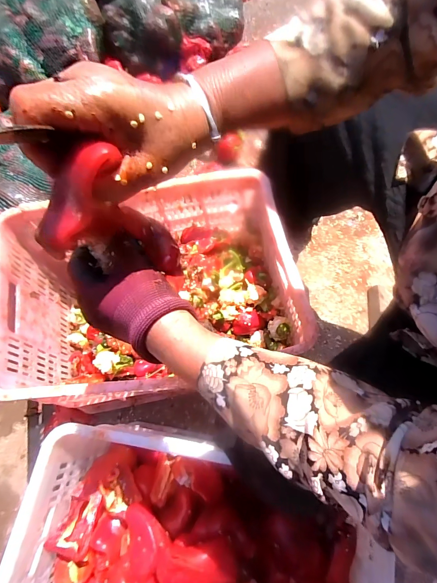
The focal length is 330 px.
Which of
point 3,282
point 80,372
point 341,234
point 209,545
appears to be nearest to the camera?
point 209,545

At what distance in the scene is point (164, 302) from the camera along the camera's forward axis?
282mm

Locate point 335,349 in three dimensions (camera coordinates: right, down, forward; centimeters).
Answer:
(29.3, 14.6, 78.6)

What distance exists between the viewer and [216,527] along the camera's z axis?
47.8 cm

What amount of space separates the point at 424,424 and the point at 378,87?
10.82 inches

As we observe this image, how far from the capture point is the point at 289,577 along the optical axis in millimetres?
465

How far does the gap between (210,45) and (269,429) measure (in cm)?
115.6

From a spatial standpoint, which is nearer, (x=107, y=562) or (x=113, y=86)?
(x=113, y=86)

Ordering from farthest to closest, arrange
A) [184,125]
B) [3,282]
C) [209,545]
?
1. [3,282]
2. [209,545]
3. [184,125]

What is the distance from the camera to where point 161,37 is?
1.006m

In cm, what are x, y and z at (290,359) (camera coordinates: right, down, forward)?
(6.3, 6.0, 27.7)

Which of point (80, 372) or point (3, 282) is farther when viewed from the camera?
point (80, 372)

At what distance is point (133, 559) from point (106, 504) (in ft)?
0.326

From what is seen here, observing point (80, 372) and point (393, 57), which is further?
point (80, 372)

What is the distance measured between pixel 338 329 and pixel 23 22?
3.906 feet

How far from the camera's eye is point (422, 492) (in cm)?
18.5

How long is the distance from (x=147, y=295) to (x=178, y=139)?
0.122m

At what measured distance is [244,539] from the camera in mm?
480

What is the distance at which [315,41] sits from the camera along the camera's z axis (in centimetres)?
25.8

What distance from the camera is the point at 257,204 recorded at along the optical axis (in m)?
0.690

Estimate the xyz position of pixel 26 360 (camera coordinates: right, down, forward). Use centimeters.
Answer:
(-33.9, 12.7, 61.8)

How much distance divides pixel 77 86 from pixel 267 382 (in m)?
0.232

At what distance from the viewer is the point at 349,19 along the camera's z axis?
0.833 feet
